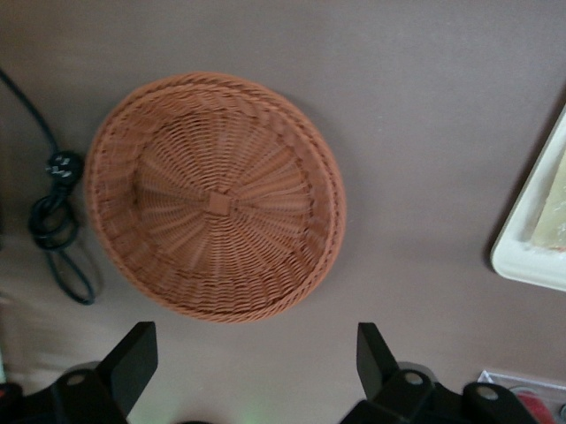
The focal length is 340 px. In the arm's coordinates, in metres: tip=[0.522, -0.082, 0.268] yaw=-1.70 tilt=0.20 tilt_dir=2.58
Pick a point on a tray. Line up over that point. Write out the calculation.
Tray: at (531, 257)
Where the gripper would land: (291, 188)
Offset right in the picture ≈ 0.296 m
Offset up in the picture ≈ -0.087 m
Picture right, in the arm's axes = (cos(yaw), sin(yaw)) = (cos(-1.70), sin(-1.70)) = (-0.129, -0.992)
Picture up, in the arm's axes = (-sin(yaw), cos(yaw)) = (0.992, -0.129)
Move = offset right * picture right + offset up * picture up = 0.296 * (-0.129, -0.992) + (-0.087) * (0.992, -0.129) = (-0.124, -0.282) m
New position = tip + move = (0.522, -0.082) + (-0.124, -0.282) = (0.398, -0.364) m
Distance to move = sqrt((-0.124)^2 + (-0.282)^2) = 0.308 m
Already lined up (within 0.02 m)? 0.308 >= 0.02, so no
